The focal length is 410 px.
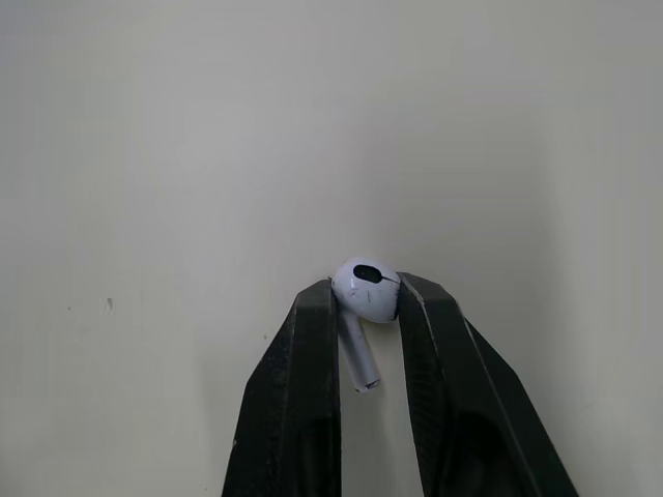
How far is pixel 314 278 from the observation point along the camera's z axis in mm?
105

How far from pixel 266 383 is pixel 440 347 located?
30 mm

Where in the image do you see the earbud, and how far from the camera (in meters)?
(366,296), 0.091 meters

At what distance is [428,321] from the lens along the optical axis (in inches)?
2.89

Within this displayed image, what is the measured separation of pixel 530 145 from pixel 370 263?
0.06 m

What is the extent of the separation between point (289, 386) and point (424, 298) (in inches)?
1.22

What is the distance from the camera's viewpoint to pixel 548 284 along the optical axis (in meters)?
0.11

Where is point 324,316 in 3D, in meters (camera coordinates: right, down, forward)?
(-0.002, 0.012, 0.077)

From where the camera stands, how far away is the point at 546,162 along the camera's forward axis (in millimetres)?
110

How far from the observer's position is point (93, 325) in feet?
0.35

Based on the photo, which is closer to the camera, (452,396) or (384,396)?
(452,396)

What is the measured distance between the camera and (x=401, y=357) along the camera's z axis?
100 mm

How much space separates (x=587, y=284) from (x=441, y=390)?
67 millimetres

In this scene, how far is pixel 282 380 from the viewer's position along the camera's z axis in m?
0.07

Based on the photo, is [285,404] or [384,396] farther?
[384,396]

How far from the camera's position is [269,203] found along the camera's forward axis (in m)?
0.11

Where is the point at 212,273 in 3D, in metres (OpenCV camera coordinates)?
(-0.031, 0.006, 0.106)
